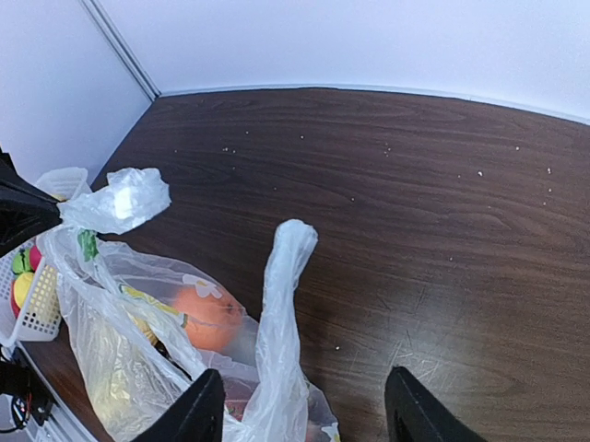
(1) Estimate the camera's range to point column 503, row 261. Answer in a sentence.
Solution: Point column 503, row 261 is at a depth of 30.7cm.
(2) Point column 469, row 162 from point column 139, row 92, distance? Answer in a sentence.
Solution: The distance of point column 469, row 162 from point column 139, row 92 is about 83.9cm.
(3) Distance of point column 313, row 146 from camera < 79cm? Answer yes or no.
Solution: yes
